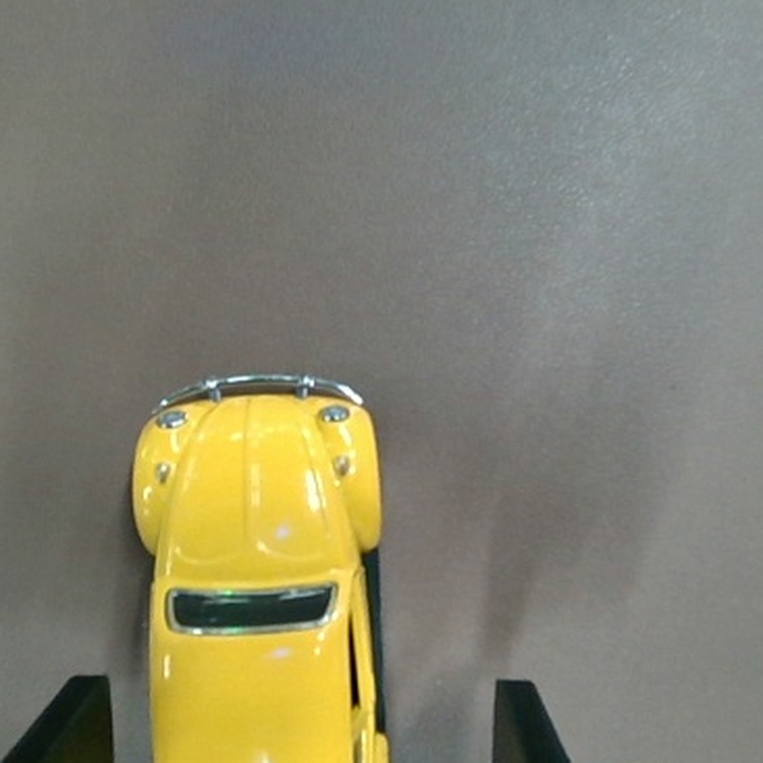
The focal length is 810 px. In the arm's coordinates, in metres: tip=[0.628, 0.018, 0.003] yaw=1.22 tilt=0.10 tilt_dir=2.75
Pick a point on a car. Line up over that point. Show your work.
Car: pixel (258, 643)
Going straight down, the gripper lands at: (309, 709)
Offset right in the picture ≈ -0.008 m
Offset up in the picture ≈ 0.022 m
Picture right, in the arm's axes = (cos(yaw), sin(yaw)) = (cos(1.22), sin(1.22)) = (0.344, 0.939)
Picture up, in the arm's axes = (-sin(yaw), cos(yaw)) = (-0.939, 0.344)
Move = offset right * picture right + offset up * picture up = -0.008 * (0.344, 0.939) + 0.022 * (-0.939, 0.344) = (-0.023, 0.000) m
Target = tip + move = (0.628, 0.018) + (-0.023, 0.000) = (0.605, 0.018) m
Distance to move = sqrt((-0.023)^2 + 0.000^2) = 0.023 m
Lined up already (within 0.02 m)? 0.023 >= 0.02, so no
